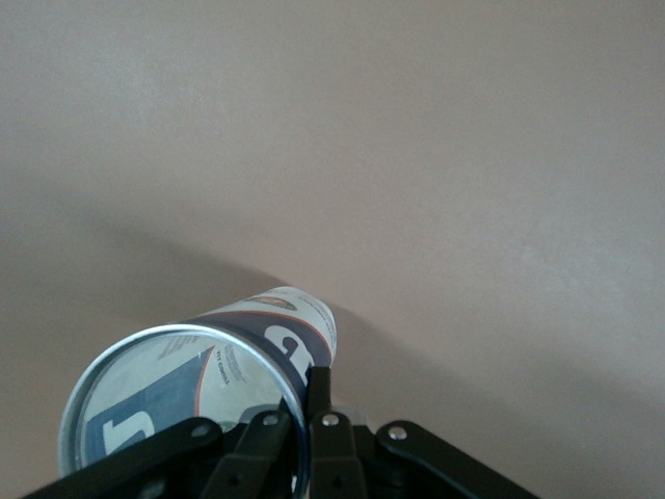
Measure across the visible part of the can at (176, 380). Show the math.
True span ≈ 7.9 cm
Opposite edges: (84, 373), (306, 392)
Apparent span = sqrt((306 - 84)^2 + (392 - 373)^2) = 223 px
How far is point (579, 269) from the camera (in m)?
0.349
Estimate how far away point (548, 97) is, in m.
0.341
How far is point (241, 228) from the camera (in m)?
0.359
